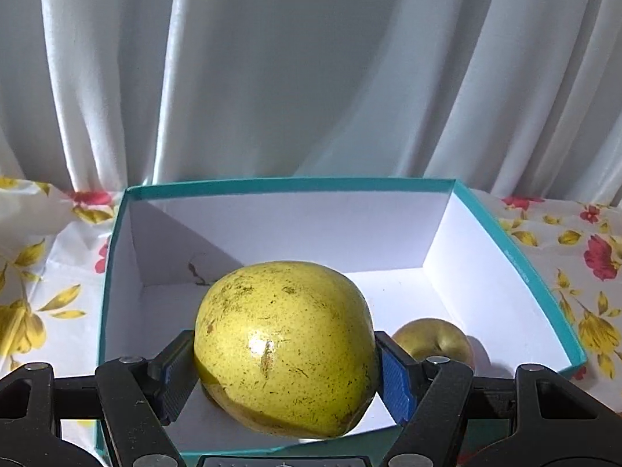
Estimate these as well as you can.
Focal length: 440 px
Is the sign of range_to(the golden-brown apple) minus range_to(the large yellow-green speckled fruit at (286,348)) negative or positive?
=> Positive
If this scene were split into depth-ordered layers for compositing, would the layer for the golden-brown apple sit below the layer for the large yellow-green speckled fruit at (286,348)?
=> Yes
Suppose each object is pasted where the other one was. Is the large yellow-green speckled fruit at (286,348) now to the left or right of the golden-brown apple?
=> Right
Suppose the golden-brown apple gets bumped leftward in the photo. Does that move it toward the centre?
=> Yes
